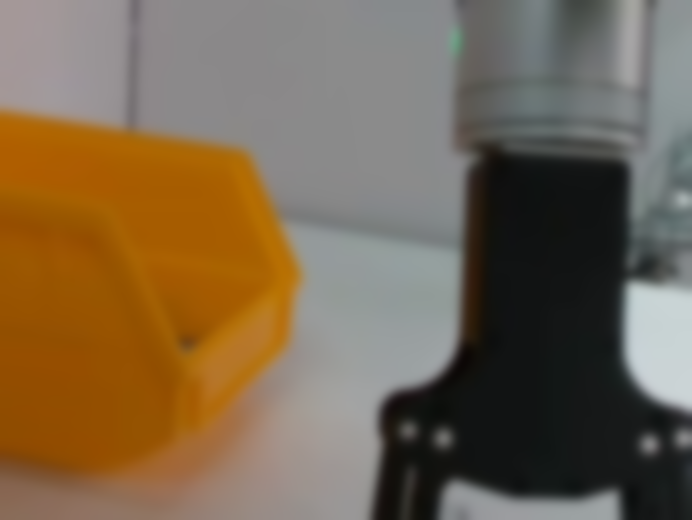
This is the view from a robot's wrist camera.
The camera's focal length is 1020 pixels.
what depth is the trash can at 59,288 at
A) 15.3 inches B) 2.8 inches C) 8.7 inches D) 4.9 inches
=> A
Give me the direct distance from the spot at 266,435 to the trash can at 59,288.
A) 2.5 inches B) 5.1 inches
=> B
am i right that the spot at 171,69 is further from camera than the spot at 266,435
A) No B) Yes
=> B
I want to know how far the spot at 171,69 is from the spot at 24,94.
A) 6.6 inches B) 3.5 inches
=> A
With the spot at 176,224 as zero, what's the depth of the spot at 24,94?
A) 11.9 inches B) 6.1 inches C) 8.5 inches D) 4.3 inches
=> C
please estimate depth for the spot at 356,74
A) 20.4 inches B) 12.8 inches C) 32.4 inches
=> C
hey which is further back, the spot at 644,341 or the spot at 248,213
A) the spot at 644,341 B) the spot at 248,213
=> A
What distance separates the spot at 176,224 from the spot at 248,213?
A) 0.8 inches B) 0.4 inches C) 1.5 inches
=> C
